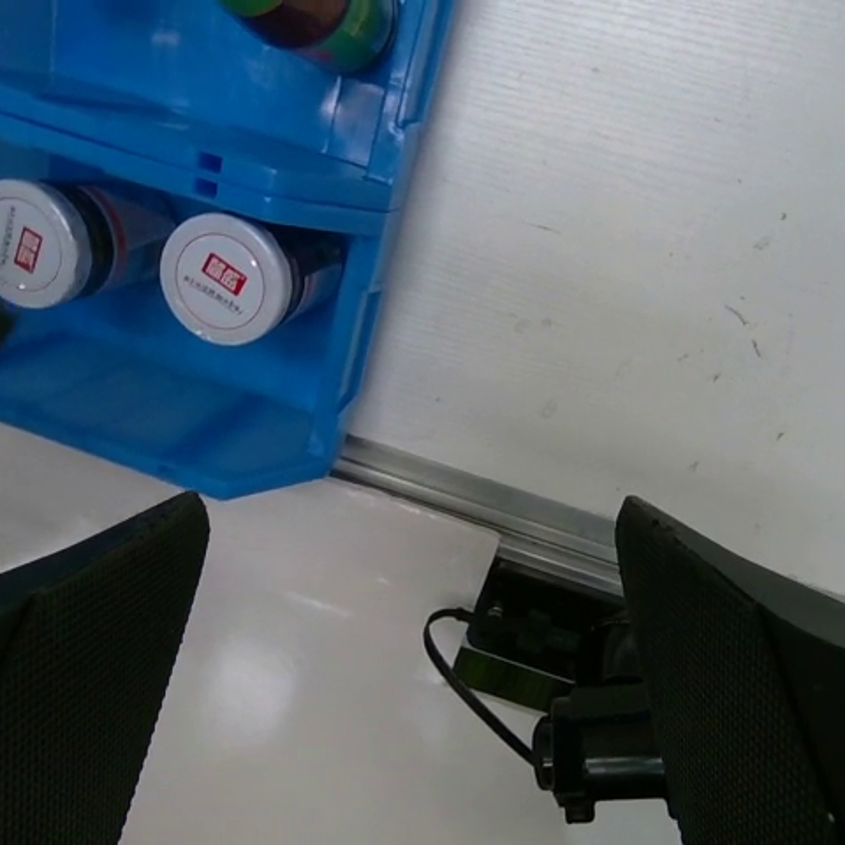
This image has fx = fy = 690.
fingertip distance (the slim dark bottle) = 25.0 centimeters
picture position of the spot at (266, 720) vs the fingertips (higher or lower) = lower
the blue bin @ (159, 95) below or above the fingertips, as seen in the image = above
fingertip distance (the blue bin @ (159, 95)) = 35.1 centimeters
